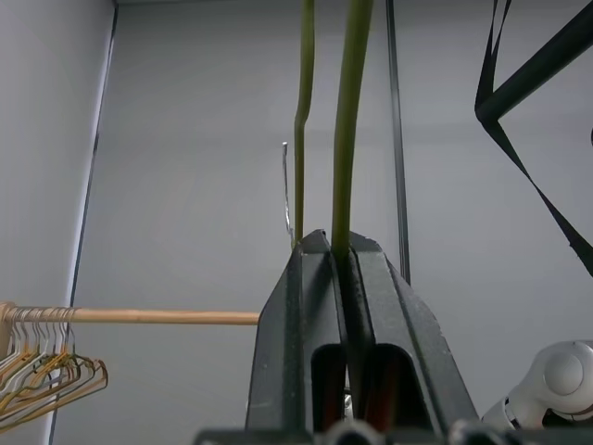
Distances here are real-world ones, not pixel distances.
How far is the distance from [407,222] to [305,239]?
1045mm

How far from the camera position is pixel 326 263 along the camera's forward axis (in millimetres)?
74

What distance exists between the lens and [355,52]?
2.41 inches

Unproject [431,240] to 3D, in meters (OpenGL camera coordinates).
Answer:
(0.400, -0.053, -1.057)

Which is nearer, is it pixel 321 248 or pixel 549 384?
pixel 321 248

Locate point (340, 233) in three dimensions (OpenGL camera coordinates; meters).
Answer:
(0.010, -0.002, -0.079)

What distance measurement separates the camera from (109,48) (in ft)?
4.319

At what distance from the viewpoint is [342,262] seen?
3.08 inches

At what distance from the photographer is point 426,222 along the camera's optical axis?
1068mm

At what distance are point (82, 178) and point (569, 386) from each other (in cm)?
137.5

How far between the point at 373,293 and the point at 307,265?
0.046 feet

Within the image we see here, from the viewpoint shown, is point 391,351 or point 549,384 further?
point 549,384

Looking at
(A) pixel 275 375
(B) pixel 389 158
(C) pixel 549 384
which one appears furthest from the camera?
(B) pixel 389 158

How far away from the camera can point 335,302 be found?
0.220 ft

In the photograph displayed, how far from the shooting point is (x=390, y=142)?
1.117 m

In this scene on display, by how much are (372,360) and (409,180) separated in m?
1.099

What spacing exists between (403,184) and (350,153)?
1.066 meters

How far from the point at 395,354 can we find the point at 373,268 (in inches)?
0.71

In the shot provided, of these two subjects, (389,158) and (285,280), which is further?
(389,158)

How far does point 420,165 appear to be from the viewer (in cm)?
110.1

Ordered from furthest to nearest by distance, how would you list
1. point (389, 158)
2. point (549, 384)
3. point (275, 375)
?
1. point (389, 158)
2. point (549, 384)
3. point (275, 375)

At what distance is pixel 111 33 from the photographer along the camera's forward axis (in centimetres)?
133.3

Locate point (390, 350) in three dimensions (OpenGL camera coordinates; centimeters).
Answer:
(1.7, -2.2, -6.2)
